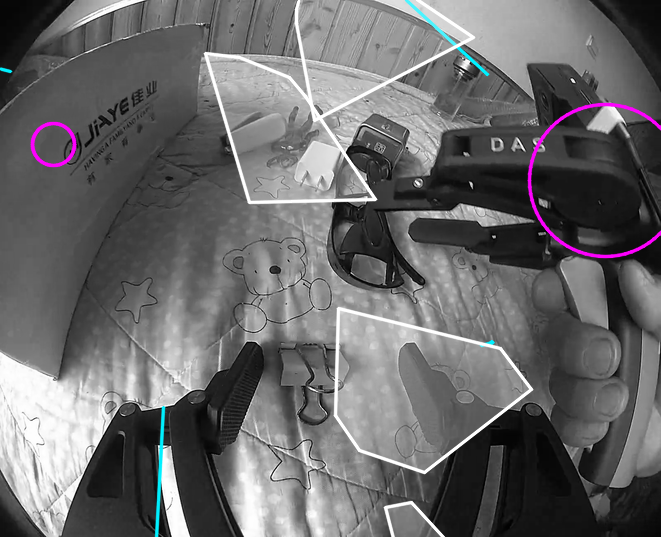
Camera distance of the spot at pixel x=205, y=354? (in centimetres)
11.2 centimeters
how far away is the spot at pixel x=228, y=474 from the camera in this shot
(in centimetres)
8.4 centimeters
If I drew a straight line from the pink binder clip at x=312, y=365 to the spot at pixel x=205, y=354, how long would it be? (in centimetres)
5.4 centimeters
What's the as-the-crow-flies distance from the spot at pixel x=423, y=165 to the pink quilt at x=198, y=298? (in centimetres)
28.4 centimeters
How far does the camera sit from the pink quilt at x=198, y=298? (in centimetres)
12.6 centimeters
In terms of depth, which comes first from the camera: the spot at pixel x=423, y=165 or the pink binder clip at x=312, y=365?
the pink binder clip at x=312, y=365
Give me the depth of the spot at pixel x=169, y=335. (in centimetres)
11.1 centimeters
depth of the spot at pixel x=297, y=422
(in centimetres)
10.8 centimeters
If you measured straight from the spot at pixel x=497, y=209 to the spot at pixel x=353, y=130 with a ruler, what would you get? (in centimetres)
24.8 centimeters
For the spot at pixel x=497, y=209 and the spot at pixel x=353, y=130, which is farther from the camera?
the spot at pixel x=353, y=130
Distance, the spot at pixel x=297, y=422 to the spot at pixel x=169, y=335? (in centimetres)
7.8 centimeters
